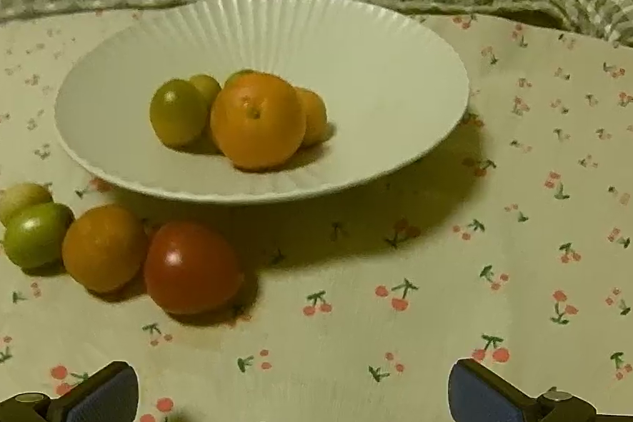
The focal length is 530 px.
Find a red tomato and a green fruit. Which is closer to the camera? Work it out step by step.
Red tomato: at (192, 268), depth ~ 18.9 cm
Green fruit: at (178, 112), depth ~ 24.0 cm
Compare the depths: 18.9 < 24.0
Closer to the camera: red tomato
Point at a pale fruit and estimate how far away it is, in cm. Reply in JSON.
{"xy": [24, 198], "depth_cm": 22.5}
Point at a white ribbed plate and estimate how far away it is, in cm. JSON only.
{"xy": [366, 46], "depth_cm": 30.1}
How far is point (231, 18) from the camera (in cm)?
32.5
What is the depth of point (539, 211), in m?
0.237
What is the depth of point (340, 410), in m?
0.172
